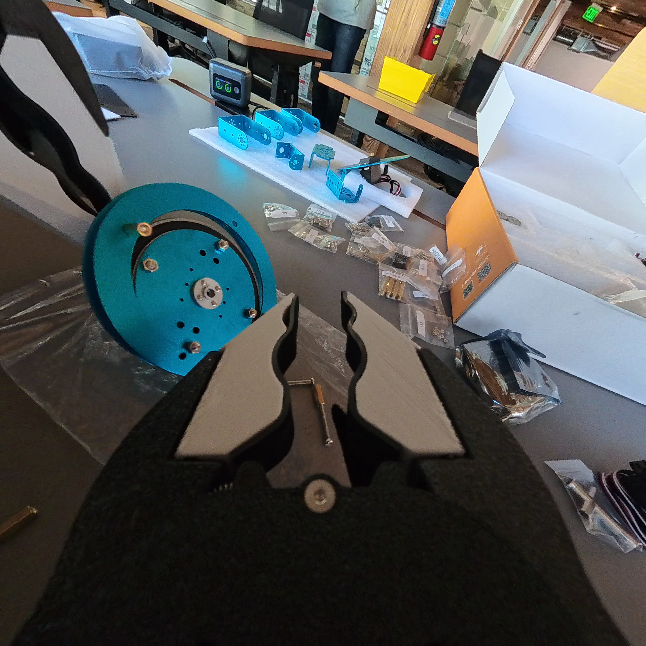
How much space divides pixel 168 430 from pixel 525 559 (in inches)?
2.98

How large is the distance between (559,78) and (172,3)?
22.000ft

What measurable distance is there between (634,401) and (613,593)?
21.4 centimetres

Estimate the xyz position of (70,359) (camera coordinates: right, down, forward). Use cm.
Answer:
(-16.2, 2.3, 17.3)

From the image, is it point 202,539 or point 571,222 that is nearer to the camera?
point 202,539

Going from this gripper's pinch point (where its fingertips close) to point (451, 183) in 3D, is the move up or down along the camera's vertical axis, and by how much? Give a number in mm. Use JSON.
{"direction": "up", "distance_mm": 702}

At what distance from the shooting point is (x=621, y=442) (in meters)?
0.25

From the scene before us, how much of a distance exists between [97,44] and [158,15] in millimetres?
1568

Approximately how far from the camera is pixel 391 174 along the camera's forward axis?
0.53 m

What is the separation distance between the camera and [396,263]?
1.104ft

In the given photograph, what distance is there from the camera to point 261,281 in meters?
0.20

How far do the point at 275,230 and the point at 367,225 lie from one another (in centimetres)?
13.4

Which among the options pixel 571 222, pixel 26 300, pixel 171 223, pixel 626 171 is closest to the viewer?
pixel 171 223

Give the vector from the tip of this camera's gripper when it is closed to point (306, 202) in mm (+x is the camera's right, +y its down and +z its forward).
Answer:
(-23, -157, 233)

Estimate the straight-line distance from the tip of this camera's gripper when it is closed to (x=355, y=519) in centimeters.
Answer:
11.6

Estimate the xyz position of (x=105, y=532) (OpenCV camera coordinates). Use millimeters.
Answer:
(-40, 39, 50)

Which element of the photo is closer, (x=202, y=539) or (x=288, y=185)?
(x=202, y=539)

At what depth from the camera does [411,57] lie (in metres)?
1.93

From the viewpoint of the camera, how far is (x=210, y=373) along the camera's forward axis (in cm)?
8.4

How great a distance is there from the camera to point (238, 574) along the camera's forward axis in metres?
0.04

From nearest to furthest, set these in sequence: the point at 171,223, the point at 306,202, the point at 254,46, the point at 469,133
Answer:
the point at 171,223
the point at 306,202
the point at 469,133
the point at 254,46

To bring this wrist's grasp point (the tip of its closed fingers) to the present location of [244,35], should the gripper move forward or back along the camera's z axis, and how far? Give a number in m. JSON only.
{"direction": "forward", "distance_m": 1.040}

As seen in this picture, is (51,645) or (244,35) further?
(244,35)

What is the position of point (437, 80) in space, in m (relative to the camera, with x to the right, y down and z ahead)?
(1.399, -2.955, 3.309)

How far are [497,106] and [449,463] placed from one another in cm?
61.8

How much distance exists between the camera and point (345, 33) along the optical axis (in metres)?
1.77

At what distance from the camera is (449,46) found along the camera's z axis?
8.840 feet
